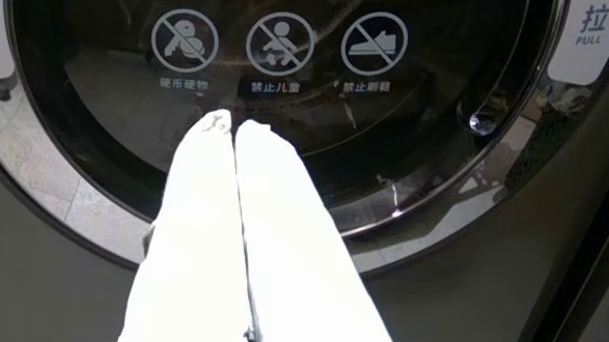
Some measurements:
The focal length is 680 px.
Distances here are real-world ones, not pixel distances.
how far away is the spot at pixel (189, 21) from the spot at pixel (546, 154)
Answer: 0.339 meters
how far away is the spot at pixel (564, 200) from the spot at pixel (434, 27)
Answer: 0.241 meters
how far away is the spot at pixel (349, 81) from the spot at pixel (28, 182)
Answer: 0.295 meters
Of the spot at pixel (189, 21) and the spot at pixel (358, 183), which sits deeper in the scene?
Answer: the spot at pixel (358, 183)
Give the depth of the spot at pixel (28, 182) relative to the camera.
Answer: 0.591 meters
